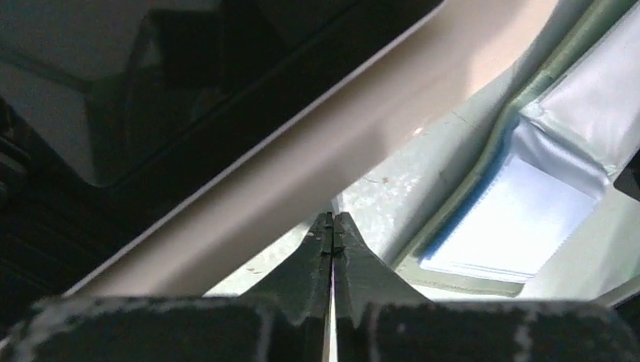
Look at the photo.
[INFO] the surface at 528,274 / the surface at 582,18 distance: 13 cm.
[INFO] depth order the surface at 528,274 vs the surface at 512,305 - farther: The surface at 528,274.
[INFO] farther from camera (the surface at 450,57 vs the surface at 396,237): The surface at 396,237.
[INFO] the surface at 582,18 depth estimate: 14 cm.
[INFO] which nearer the surface at 559,44 or the surface at 397,95: The surface at 397,95.
[INFO] measured distance the surface at 396,237 to the surface at 450,57: 10 cm.
